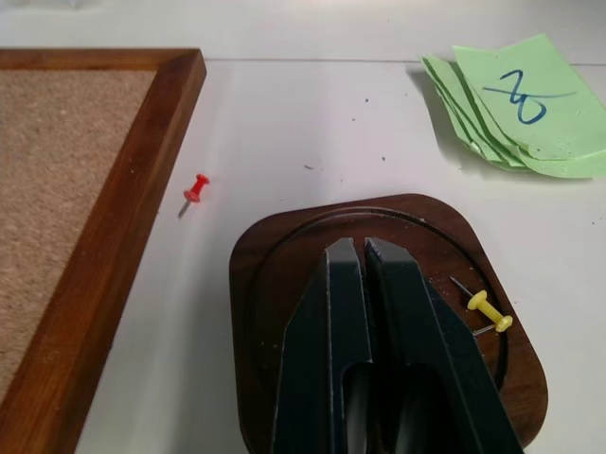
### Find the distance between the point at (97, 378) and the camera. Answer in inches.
5.0

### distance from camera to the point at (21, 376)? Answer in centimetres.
11.7

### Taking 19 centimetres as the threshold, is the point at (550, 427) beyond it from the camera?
Nope

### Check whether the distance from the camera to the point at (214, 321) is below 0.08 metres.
Nope

